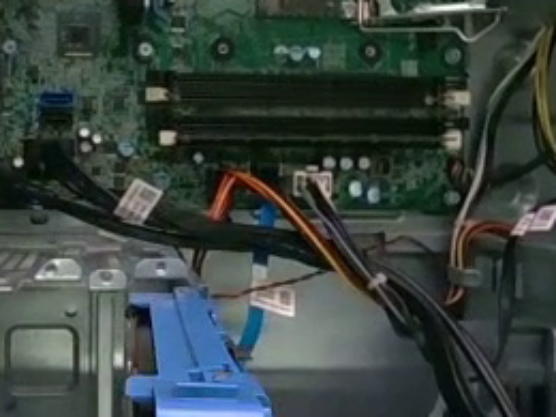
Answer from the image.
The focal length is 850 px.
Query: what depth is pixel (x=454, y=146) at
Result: 44.3 cm
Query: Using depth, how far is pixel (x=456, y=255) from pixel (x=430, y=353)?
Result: 8.1 cm
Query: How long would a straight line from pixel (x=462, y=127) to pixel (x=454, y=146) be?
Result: 1.3 cm
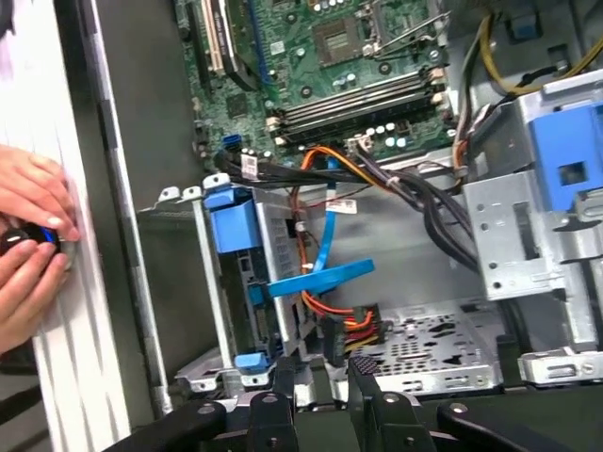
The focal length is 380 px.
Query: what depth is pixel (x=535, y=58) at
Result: 31.9 cm
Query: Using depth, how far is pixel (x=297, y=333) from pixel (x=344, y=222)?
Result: 14.2 cm
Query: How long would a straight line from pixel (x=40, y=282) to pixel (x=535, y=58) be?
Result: 54.0 cm
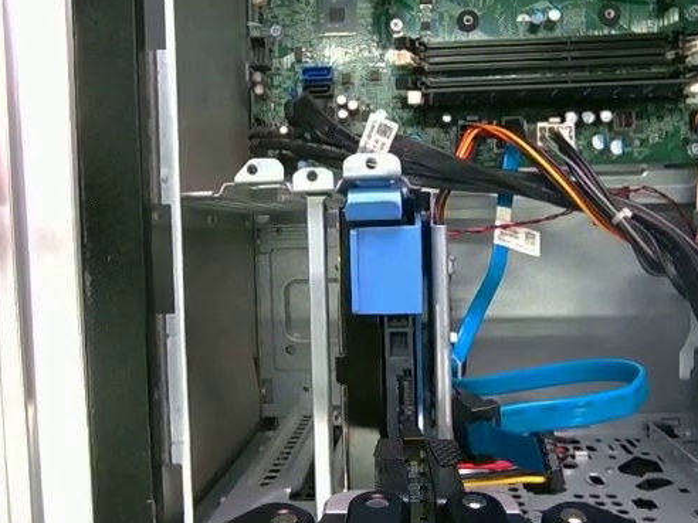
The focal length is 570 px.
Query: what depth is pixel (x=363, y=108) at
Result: 30.5 cm
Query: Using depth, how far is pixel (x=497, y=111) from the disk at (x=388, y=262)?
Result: 16.1 cm
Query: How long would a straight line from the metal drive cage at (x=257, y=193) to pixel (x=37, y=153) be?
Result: 23.4 cm
